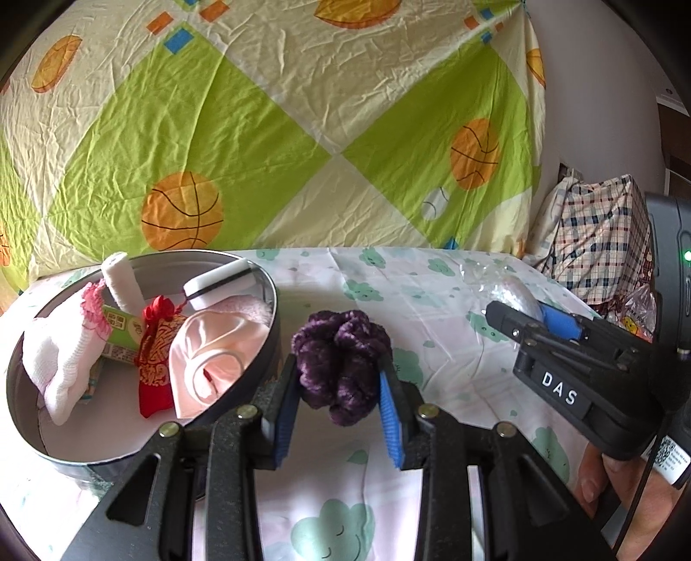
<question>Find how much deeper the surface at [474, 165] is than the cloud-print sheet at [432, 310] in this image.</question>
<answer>12.4 cm.</answer>
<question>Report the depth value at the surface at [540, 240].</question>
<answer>55.1 cm.</answer>
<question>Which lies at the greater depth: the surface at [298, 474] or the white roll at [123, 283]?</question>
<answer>The white roll at [123, 283].</answer>
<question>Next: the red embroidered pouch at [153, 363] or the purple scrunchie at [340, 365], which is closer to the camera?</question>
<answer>The purple scrunchie.</answer>
